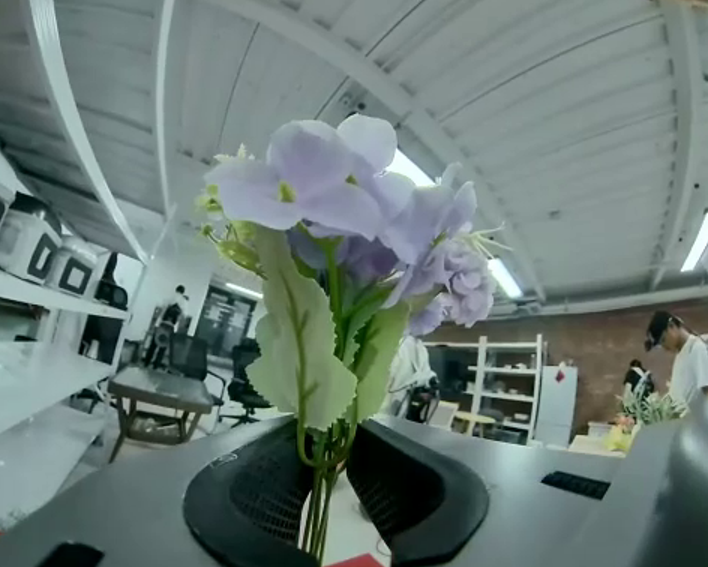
How big is the depth gap between pixel [237, 357] and pixel [255, 101]? (Unit: centimetres)
100 centimetres
How big is the depth gap between pixel [531, 332] and pixel [522, 416]? (Unit: centimetres)
80 centimetres
How big is the depth gap between pixel [491, 332] and pixel [144, 383]? (Unit: centimetres)
315 centimetres
I want to know how far pixel [237, 288] is from the camera. (Unit: centimetres)
379 centimetres
Please estimate how far pixel [255, 101] lies from pixel [237, 357]. (Unit: centimetres)
278 centimetres
Work out how far pixel [144, 383] is from pixel [237, 288]. (Unit: centimetres)
300 centimetres
